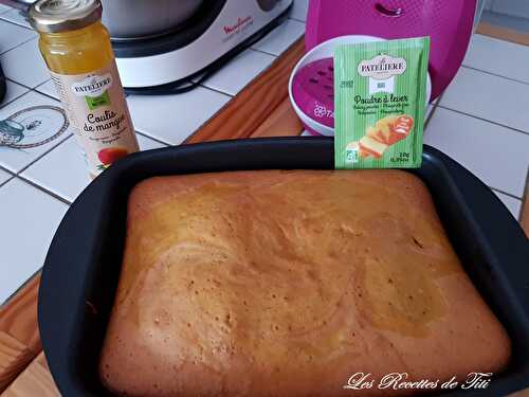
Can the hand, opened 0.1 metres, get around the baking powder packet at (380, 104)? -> yes
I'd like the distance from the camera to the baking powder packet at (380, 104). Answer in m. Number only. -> 0.533
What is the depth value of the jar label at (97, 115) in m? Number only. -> 0.540
